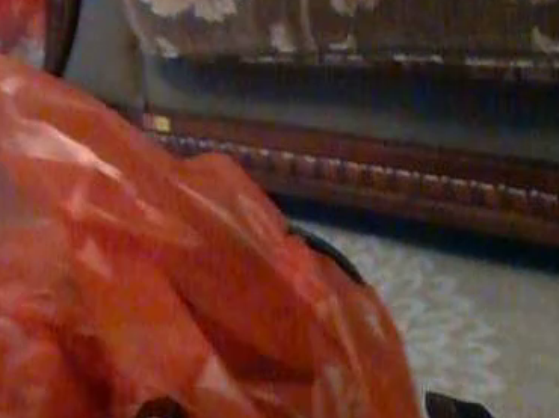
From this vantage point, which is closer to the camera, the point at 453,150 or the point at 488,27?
the point at 488,27

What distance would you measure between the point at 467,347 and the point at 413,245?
0.687 ft

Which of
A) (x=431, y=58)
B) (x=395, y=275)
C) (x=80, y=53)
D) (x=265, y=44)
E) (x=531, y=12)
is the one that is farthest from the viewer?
(x=80, y=53)

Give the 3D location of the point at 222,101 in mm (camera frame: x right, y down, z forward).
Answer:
(-96, -135, 837)

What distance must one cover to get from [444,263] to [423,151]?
0.165 metres

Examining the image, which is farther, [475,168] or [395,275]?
[395,275]

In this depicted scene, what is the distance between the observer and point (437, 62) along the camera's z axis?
1.946 feet

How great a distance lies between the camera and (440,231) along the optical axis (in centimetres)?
86.9

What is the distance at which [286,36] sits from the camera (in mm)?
658

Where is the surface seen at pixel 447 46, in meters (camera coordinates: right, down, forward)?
(0.197, -0.142, 0.580)

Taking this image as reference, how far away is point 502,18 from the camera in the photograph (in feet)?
1.804

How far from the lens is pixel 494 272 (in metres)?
0.779

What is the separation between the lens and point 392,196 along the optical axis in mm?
756

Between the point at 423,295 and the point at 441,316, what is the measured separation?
4.5 cm

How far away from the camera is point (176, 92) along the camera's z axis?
2.841 feet

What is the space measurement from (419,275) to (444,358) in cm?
15.5

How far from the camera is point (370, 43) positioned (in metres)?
0.617

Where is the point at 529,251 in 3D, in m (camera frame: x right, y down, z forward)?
(0.415, 0.053, 0.810)

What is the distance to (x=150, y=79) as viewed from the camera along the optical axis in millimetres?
879

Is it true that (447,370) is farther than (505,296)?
No

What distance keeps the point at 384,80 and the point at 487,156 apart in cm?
16.5

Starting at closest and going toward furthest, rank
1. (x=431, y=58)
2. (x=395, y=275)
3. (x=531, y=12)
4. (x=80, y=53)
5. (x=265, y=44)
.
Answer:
(x=531, y=12)
(x=431, y=58)
(x=265, y=44)
(x=395, y=275)
(x=80, y=53)

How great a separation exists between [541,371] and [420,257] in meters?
0.243
